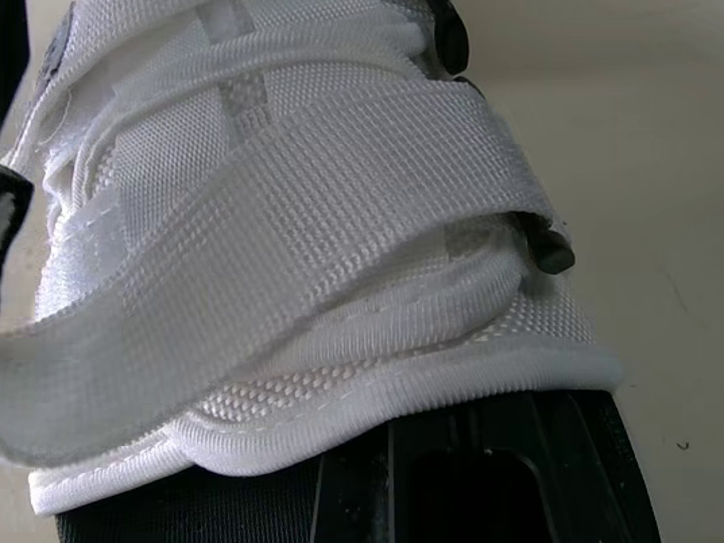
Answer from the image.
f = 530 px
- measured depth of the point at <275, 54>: 0.073m.
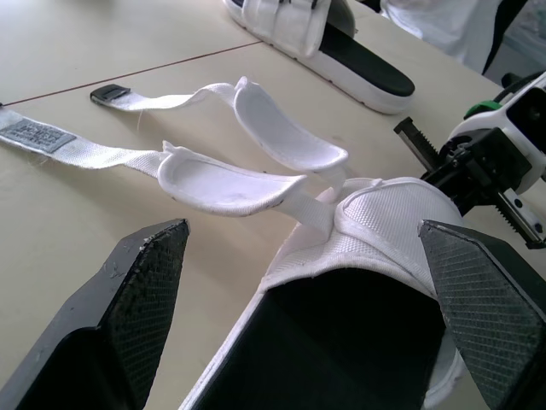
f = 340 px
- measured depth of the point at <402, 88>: 0.371m.
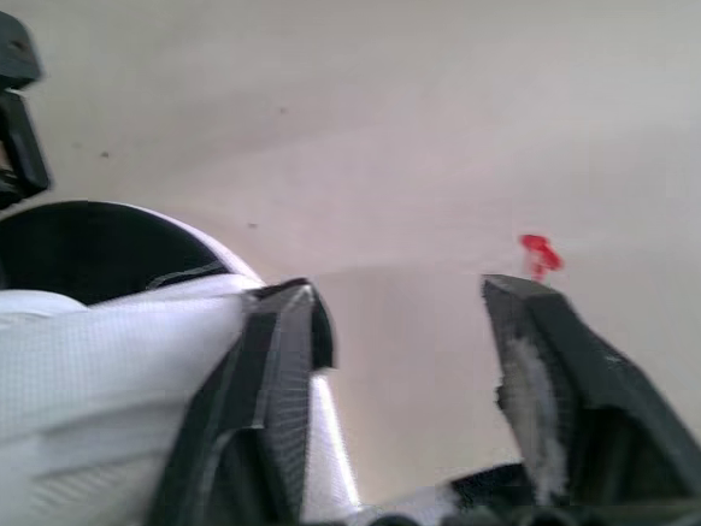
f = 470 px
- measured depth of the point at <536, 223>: 0.127m.
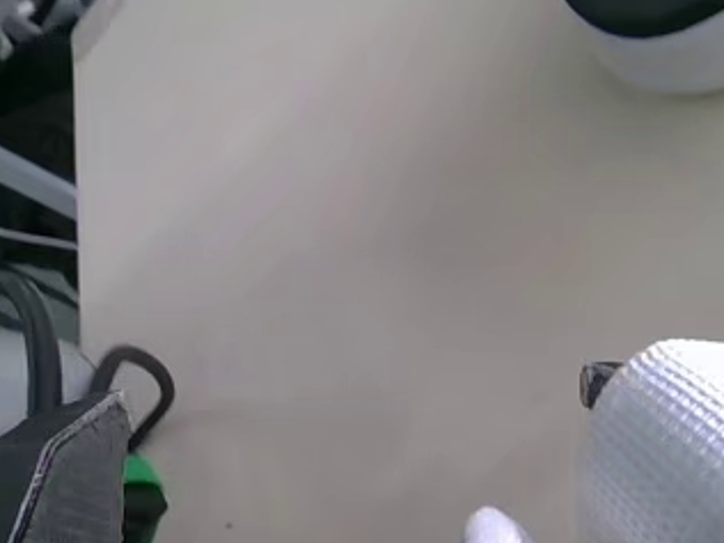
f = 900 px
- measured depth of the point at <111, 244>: 0.408m.
